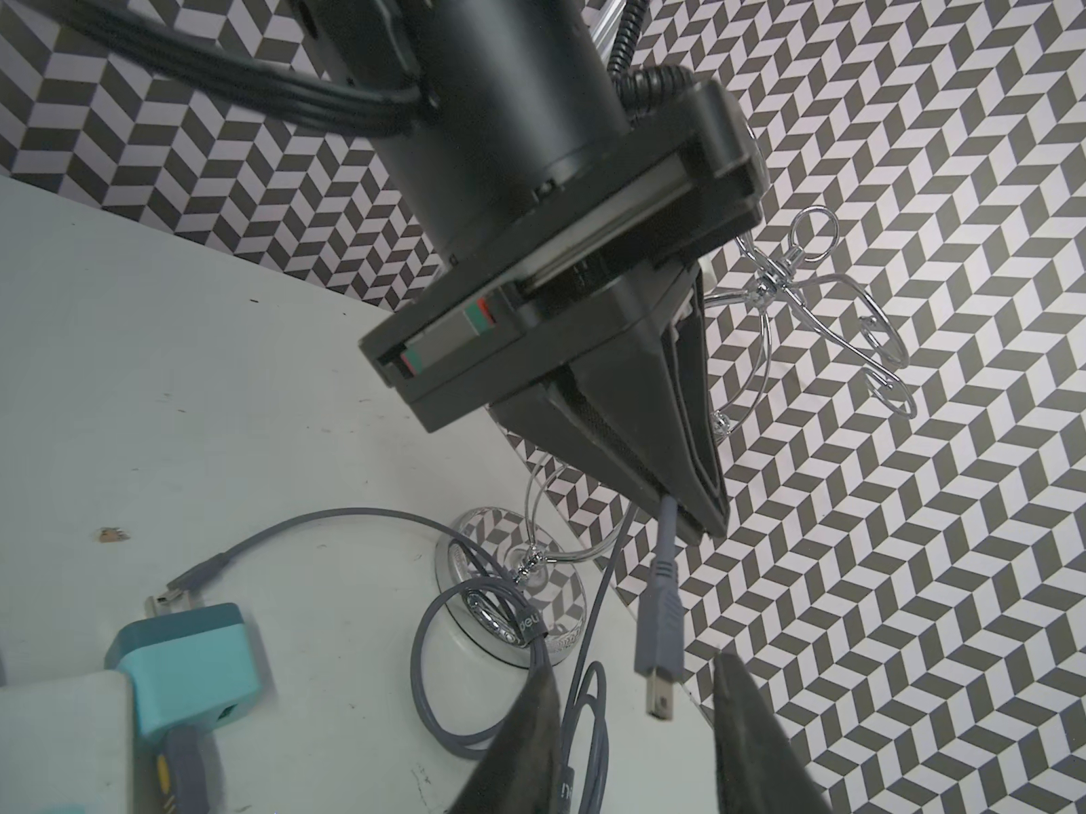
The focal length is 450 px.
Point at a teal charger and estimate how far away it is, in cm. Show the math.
Pixel: (182, 654)
Endpoints: (166, 614), (199, 729)
Apparent size = √((199 − 166)² + (729 − 614)²) = 120 px
Real size ≈ 5.0 cm
Depth = focal length × real size / apparent size = 450 × 5.0 / 120 = 18.8 cm
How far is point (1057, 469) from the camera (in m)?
0.374
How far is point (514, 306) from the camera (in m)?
0.098
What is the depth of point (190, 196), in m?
0.440
